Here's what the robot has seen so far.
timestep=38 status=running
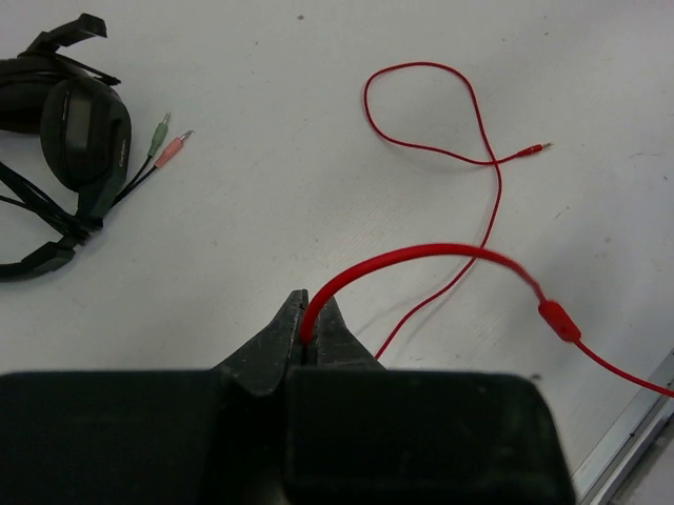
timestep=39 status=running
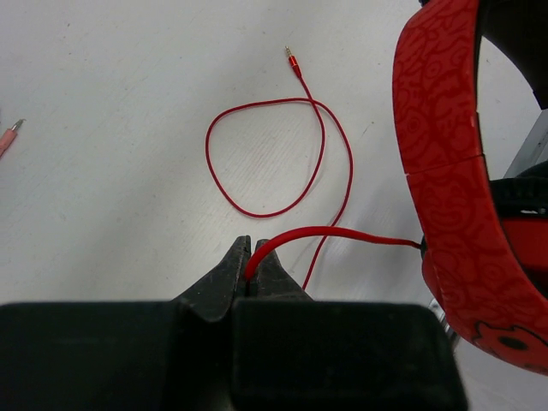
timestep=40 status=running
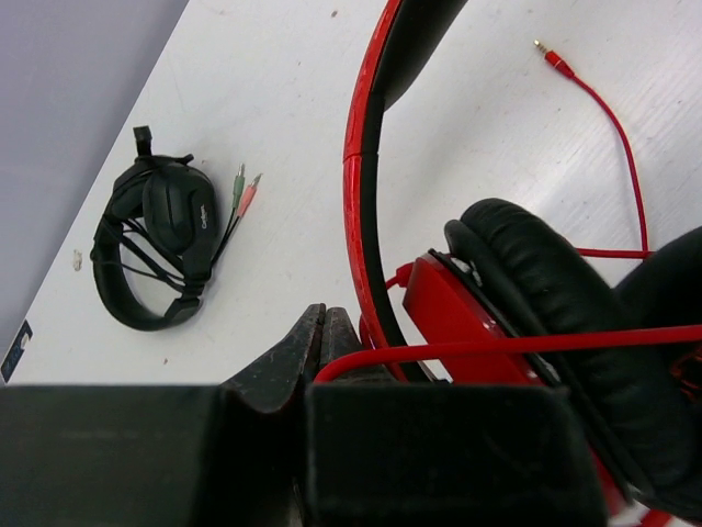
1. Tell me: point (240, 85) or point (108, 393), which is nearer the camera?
point (108, 393)
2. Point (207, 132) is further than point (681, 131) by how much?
about 8.6 inches
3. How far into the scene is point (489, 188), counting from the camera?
about 12.7 inches
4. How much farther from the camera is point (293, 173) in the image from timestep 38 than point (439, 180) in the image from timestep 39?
10.3 inches
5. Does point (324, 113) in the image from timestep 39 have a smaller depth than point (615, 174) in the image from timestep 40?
nope
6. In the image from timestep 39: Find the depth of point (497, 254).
about 4.5 inches
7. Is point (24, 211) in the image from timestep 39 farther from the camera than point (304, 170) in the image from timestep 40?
nope
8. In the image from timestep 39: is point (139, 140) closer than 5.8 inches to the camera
nope
